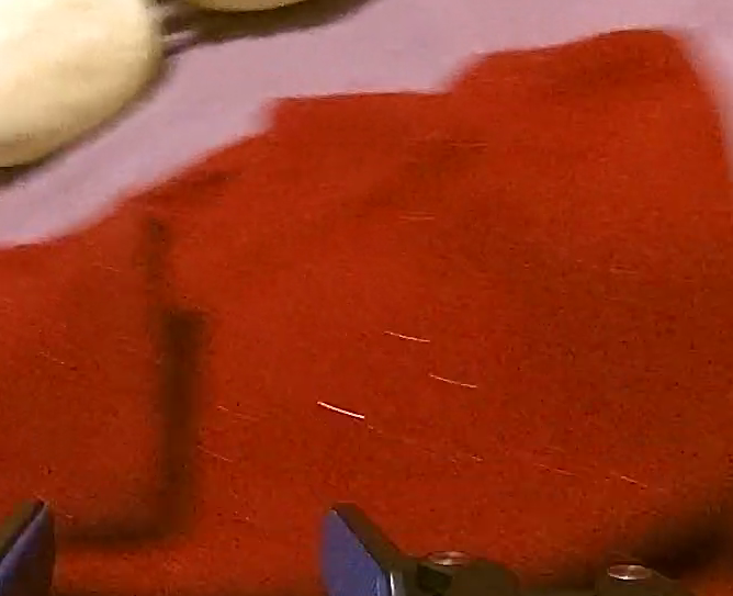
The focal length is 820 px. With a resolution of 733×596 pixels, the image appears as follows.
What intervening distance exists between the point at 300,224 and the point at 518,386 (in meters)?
0.124

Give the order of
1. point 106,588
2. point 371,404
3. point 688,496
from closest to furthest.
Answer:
point 688,496 → point 106,588 → point 371,404

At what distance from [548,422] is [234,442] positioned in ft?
0.295

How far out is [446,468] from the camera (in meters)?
0.202

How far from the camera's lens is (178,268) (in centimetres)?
30.9

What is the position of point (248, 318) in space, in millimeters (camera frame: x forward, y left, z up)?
(267, 39, -7)

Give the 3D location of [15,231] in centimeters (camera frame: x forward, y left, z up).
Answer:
(42.4, 19.3, 3.9)

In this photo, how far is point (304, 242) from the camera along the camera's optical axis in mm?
289

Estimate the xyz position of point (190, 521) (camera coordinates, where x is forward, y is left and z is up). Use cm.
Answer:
(21.1, 4.6, -6.0)

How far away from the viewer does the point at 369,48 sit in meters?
0.432

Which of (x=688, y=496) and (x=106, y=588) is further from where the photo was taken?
(x=106, y=588)

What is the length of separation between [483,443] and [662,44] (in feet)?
0.521

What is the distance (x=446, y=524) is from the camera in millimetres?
191

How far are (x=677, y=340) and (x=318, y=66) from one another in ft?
0.982

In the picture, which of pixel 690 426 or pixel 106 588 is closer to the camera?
pixel 690 426

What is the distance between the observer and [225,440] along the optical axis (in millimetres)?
232

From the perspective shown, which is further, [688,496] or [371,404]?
[371,404]

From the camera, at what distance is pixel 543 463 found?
19.2cm

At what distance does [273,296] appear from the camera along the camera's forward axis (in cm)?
27.0

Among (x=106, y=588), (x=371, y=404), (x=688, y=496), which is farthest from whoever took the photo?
(x=371, y=404)

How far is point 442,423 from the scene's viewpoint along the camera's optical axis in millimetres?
210

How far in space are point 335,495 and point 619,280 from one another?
0.302ft

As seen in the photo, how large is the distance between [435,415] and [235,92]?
0.951 feet
